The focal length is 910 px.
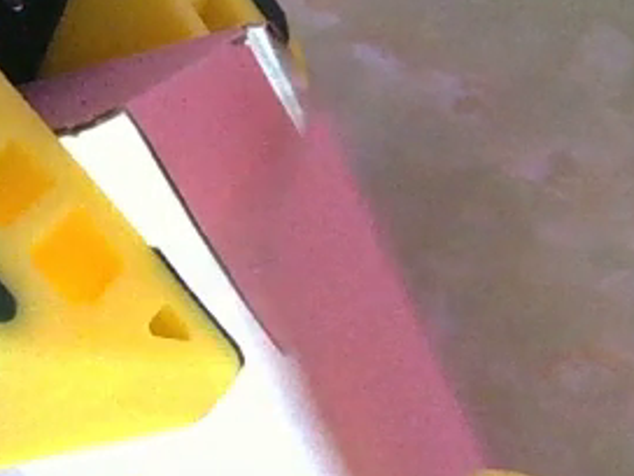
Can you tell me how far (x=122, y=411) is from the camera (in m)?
0.11

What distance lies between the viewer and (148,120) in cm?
11.1

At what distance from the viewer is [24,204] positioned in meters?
0.10

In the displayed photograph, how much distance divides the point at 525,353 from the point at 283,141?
3.37 inches

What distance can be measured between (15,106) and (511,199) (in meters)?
0.12

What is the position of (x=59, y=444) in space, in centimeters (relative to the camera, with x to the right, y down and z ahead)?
(-3.2, 2.6, 11.5)

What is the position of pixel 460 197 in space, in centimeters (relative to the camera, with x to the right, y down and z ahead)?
(3.2, -0.9, 20.6)

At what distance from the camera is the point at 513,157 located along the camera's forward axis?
200 mm

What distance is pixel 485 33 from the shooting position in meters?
0.21

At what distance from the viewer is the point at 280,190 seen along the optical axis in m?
0.13

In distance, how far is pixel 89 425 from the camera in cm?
11.4

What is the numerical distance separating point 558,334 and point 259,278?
85 millimetres

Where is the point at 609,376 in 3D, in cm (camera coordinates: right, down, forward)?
(5.7, 2.7, 18.0)

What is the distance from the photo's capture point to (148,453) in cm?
20.9

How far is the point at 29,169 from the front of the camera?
0.10m

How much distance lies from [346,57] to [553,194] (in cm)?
6.9

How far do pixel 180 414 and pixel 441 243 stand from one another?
0.331 ft

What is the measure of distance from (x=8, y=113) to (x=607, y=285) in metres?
0.12
